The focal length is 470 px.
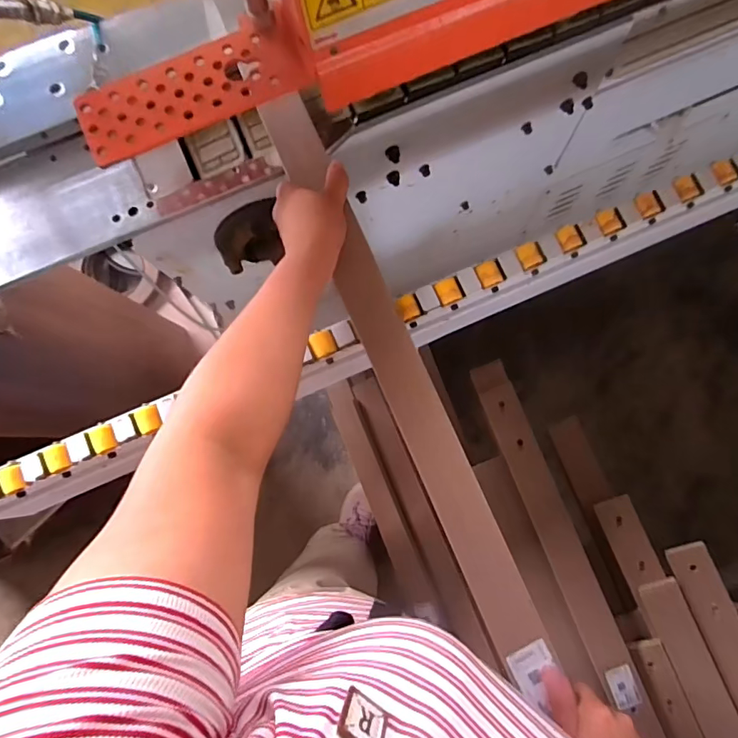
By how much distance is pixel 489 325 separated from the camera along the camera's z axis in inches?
58.57

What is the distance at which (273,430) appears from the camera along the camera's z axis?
14.84 inches

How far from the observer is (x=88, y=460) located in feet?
1.726

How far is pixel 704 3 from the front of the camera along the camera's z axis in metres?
0.643

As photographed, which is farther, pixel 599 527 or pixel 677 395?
pixel 677 395

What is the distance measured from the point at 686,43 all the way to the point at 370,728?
3.258ft

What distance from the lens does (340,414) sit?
88.9cm

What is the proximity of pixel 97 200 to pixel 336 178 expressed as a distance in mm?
272

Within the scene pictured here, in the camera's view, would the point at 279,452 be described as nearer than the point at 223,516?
No

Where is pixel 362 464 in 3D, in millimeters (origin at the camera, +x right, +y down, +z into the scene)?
(-8, 179, 874)

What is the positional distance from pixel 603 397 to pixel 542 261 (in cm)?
116.9

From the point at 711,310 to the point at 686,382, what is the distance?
0.261m

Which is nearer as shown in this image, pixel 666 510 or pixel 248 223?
pixel 248 223

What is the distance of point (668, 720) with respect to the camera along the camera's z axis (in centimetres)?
72.6

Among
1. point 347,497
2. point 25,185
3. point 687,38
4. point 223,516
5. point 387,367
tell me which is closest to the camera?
point 223,516

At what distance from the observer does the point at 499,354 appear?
4.953 feet

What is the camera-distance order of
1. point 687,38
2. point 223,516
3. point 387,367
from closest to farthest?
1. point 223,516
2. point 387,367
3. point 687,38

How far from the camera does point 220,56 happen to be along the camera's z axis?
497 millimetres

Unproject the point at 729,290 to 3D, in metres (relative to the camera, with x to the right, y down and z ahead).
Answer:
(1.186, -0.257, 1.478)

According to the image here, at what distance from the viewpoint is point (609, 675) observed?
2.426 feet

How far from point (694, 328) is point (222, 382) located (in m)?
1.611

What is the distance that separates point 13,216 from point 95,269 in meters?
1.087

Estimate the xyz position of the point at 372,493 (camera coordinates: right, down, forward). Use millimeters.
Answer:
(10, 230, 866)
